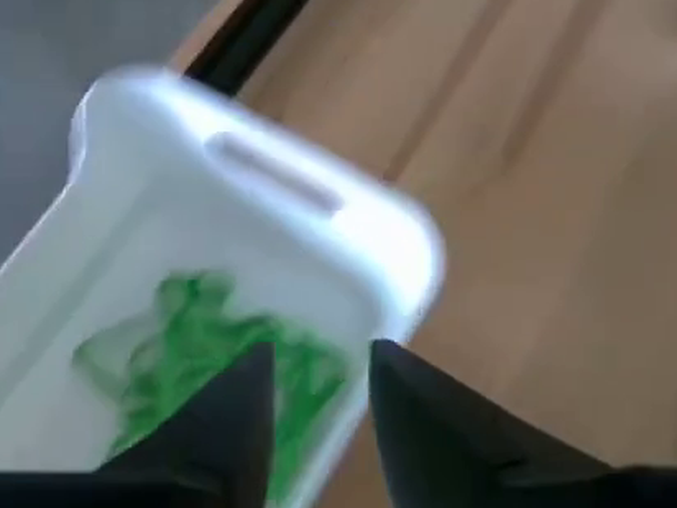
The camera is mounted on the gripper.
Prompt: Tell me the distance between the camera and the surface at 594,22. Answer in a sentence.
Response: Measured from the camera, the surface at 594,22 is 29.7 centimetres away.

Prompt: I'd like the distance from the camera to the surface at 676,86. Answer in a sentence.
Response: The depth of the surface at 676,86 is 28.4 centimetres.

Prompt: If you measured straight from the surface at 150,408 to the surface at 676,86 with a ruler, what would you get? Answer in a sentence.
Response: Taking depth into account, the surface at 150,408 and the surface at 676,86 are 29.5 centimetres apart.

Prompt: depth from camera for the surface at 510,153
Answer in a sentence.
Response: The surface at 510,153 lies at roughly 26.9 centimetres from the camera.

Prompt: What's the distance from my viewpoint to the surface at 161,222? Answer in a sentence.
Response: The distance from the camera to the surface at 161,222 comes out to 24.4 centimetres.

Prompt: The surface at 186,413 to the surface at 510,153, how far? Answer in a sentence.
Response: The Euclidean distance from the surface at 186,413 to the surface at 510,153 measures 23.5 centimetres.

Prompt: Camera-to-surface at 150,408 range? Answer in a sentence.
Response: From the look of it, the surface at 150,408 is 21.8 centimetres from the camera.

